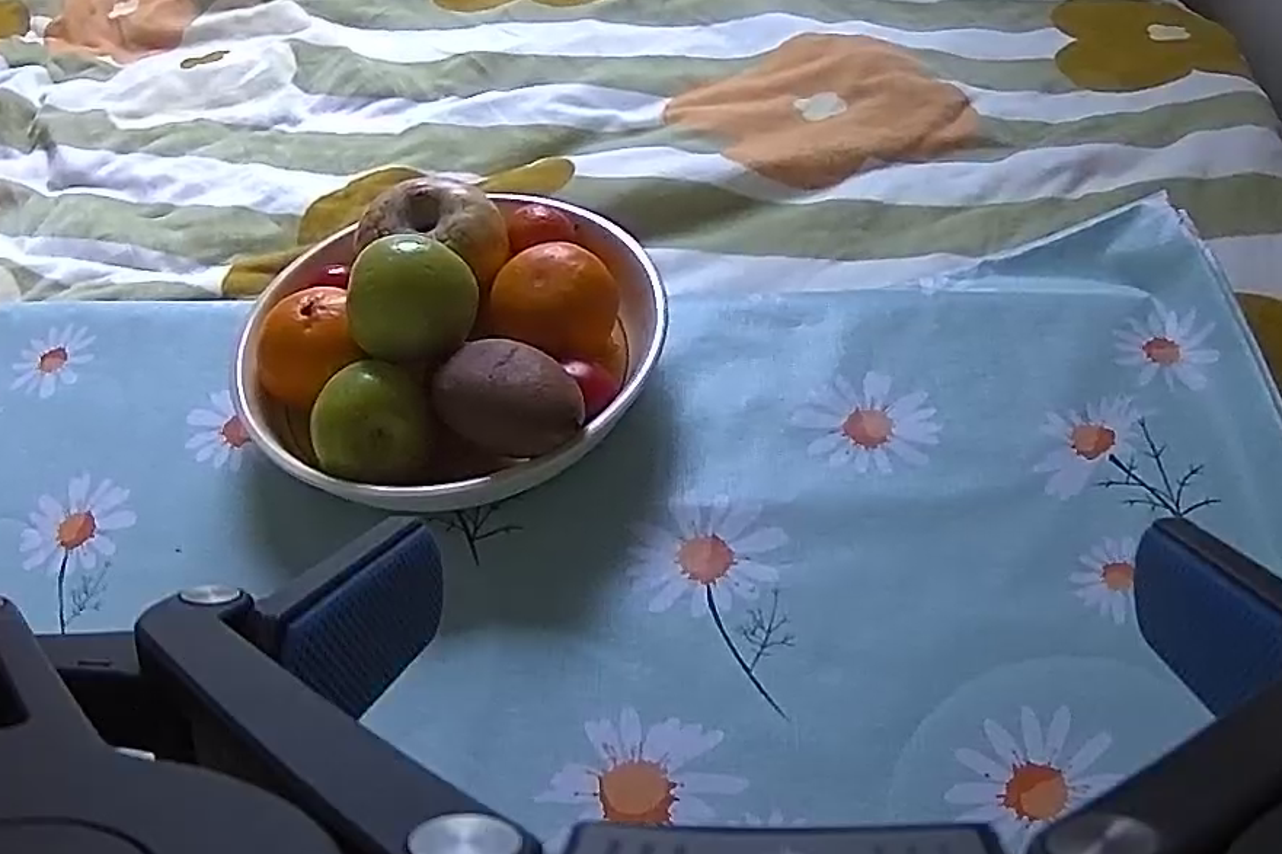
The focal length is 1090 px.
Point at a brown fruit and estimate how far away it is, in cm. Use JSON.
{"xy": [507, 397], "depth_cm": 40.1}
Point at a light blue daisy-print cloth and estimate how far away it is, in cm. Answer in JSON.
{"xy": [885, 485], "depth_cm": 44.1}
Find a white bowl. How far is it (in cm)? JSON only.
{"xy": [641, 310], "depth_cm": 48.9}
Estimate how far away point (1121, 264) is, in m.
0.553
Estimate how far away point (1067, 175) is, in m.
0.918
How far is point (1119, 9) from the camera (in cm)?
119.3
